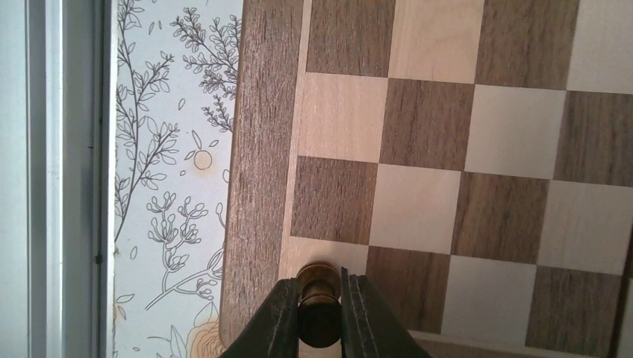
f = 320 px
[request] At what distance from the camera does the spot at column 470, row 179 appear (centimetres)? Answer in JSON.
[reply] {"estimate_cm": 11.4}
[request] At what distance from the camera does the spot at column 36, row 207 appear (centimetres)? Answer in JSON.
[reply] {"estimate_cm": 15.6}
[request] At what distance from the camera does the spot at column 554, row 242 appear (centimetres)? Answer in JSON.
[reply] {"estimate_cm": 11.2}
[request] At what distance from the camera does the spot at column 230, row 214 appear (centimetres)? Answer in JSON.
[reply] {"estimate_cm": 12.5}
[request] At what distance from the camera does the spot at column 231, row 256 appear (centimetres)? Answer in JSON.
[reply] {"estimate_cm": 12.6}
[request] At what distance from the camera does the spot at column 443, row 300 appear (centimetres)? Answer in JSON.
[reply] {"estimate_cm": 11.8}
